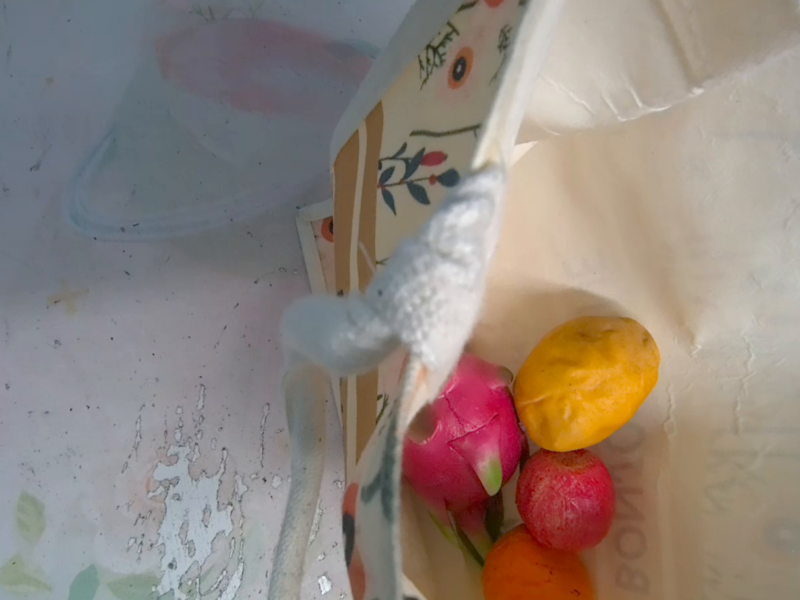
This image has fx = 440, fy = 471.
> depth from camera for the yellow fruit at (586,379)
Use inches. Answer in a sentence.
In camera coordinates, the yellow fruit at (586,379) has a depth of 9.3 in.
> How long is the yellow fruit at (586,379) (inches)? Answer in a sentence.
Measured along its longest side, the yellow fruit at (586,379) is about 3.4 in.
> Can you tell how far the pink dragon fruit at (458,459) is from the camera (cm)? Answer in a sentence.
In camera coordinates, the pink dragon fruit at (458,459) has a depth of 24.2 cm.
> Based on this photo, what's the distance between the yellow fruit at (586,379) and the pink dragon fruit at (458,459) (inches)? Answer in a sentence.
As the crow flies, the yellow fruit at (586,379) to the pink dragon fruit at (458,459) is 3.1 in.
